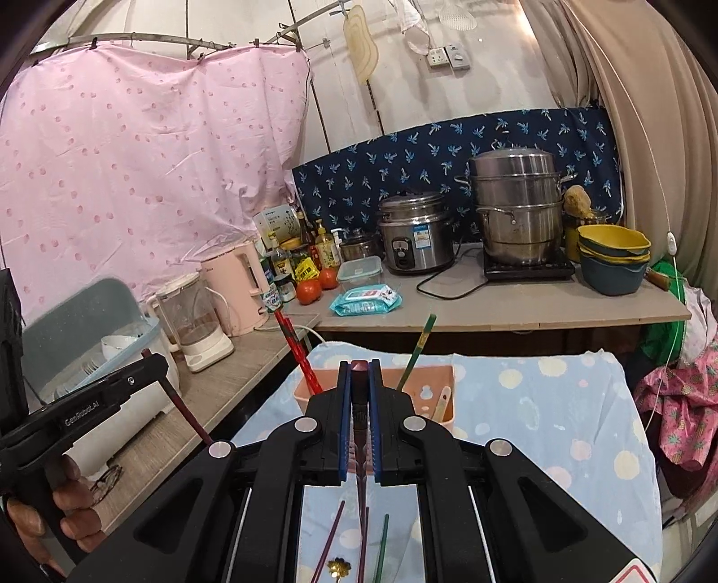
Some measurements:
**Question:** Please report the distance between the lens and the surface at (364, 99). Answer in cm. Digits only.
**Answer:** 104.2

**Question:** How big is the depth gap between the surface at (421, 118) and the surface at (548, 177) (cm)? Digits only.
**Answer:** 44.6

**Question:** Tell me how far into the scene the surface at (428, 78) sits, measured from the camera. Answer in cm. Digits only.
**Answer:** 89.3

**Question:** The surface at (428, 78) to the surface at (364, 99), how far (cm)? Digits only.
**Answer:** 31.9

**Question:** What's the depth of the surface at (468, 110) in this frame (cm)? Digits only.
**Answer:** 90.8

